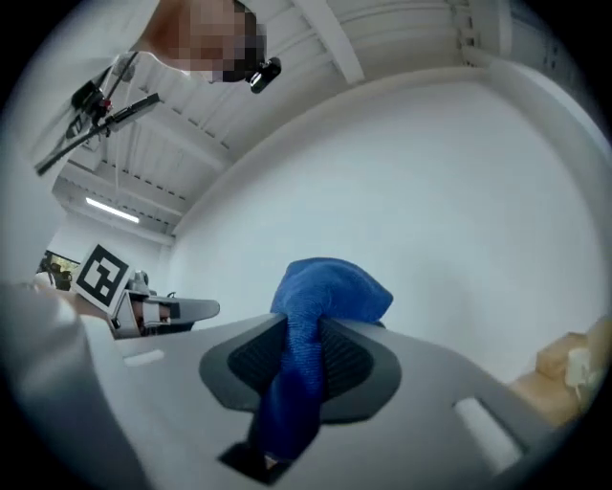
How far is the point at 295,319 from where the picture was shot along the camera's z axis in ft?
0.312

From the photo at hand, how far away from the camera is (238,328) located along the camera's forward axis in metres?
0.069

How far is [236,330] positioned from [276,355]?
0.130ft

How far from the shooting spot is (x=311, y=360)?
84mm

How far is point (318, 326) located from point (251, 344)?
51mm

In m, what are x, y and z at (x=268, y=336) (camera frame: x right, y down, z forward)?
(-0.023, 0.055, 0.075)

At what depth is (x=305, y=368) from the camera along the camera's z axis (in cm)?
8.2

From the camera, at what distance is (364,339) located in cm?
6.1

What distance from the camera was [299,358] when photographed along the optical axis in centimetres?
8.5

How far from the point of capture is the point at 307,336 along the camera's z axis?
9.1 centimetres

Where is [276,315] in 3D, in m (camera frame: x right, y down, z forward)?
(-0.021, 0.053, 0.096)

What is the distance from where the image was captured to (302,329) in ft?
0.303

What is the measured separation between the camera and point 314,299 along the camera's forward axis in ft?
0.325

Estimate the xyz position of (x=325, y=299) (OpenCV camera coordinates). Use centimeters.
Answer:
(1.4, 4.1, 10.0)
